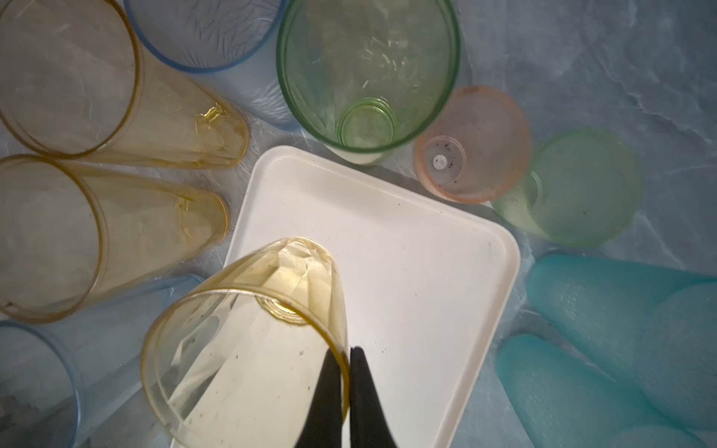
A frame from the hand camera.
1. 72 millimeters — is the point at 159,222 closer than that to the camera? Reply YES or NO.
NO
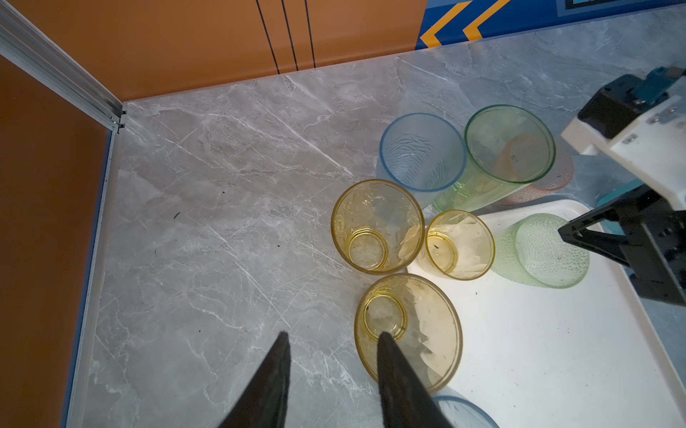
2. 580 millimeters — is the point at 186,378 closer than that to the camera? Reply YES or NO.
YES
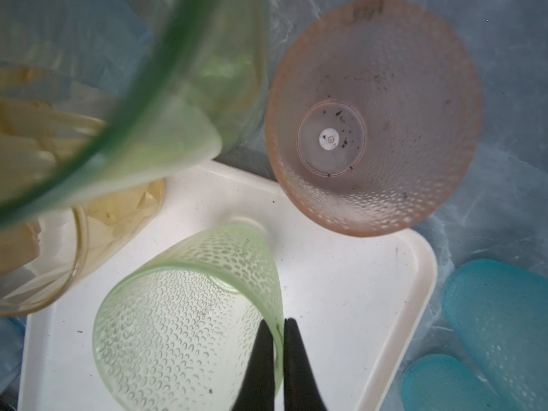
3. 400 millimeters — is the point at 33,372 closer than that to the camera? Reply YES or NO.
YES
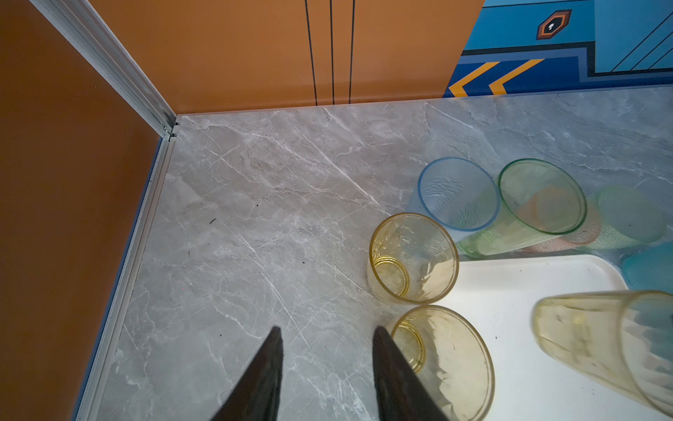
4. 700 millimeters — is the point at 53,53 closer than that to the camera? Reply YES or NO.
YES
